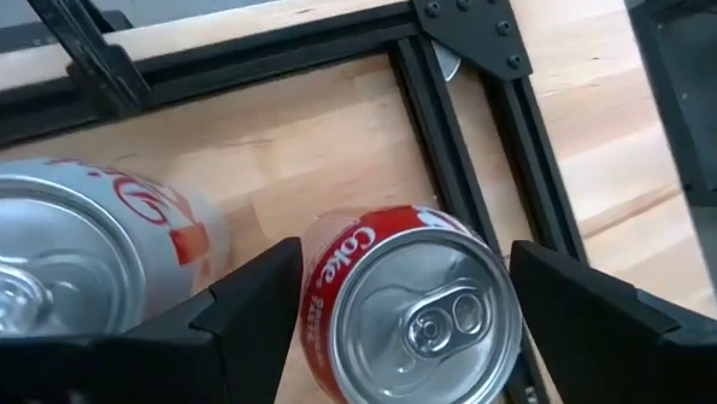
Prompt: How far from the tips of my gripper is the red can at [416, 314]? Report lengths in millimeters.
Response: 17mm

Prompt: Is the silver can at [70, 270] positioned to the left or right of the gripper in this frame?
Response: left

